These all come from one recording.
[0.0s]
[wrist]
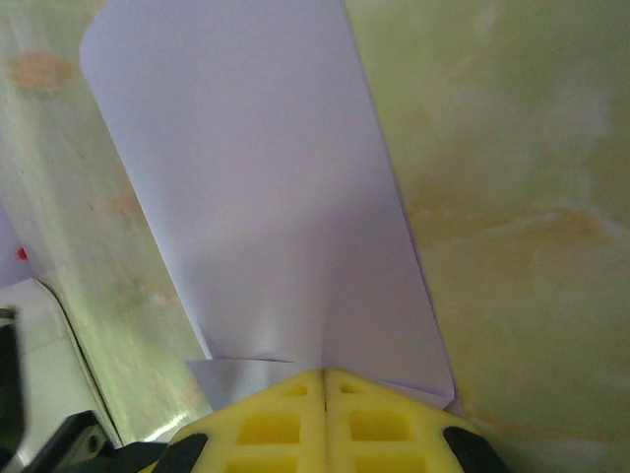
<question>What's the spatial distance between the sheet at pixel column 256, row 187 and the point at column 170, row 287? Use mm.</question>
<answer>about 87mm</answer>
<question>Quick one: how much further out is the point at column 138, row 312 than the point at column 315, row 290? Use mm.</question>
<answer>about 120mm</answer>
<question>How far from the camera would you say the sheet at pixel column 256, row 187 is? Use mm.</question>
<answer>about 88mm</answer>
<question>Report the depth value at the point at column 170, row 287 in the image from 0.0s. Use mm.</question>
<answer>about 155mm</answer>
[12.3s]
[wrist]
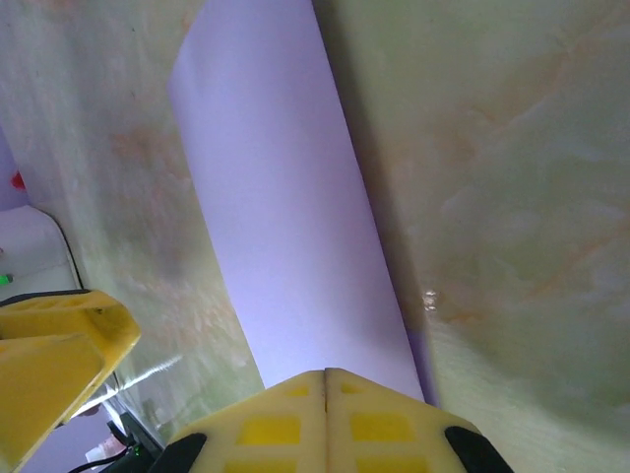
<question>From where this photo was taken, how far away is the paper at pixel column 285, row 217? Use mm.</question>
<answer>about 126mm</answer>
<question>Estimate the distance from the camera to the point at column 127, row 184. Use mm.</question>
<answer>about 231mm</answer>
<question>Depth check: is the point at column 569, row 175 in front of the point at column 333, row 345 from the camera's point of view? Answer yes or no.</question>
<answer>yes</answer>
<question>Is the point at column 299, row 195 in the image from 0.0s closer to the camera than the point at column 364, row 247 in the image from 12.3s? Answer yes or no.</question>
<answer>yes</answer>
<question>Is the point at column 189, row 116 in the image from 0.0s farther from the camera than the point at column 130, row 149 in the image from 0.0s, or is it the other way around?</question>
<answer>the point at column 130, row 149 in the image from 0.0s</answer>
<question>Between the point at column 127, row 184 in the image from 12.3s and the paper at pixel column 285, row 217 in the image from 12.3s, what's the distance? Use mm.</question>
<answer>about 150mm</answer>
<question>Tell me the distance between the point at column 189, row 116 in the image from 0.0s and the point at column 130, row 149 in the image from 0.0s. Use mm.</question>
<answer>about 48mm</answer>
